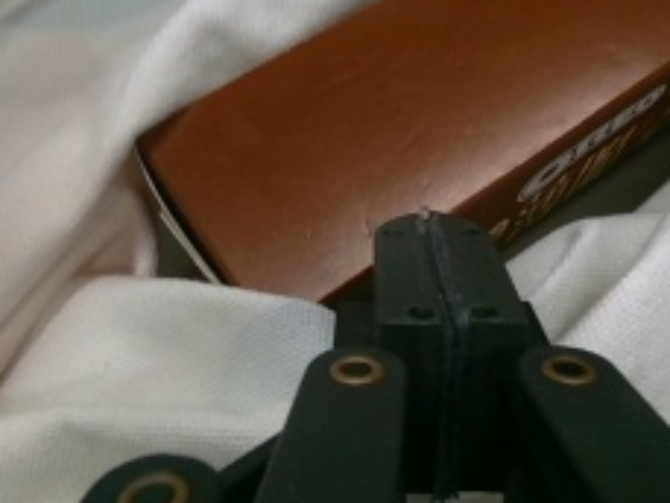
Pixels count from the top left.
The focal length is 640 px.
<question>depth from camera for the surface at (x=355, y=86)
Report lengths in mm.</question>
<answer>139</answer>
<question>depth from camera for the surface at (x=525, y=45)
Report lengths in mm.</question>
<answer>142</answer>
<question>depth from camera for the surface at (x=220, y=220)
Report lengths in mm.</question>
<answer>129</answer>
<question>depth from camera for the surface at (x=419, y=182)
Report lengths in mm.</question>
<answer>131</answer>
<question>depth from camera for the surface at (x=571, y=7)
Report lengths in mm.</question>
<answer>145</answer>
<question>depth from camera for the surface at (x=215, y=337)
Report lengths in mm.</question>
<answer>105</answer>
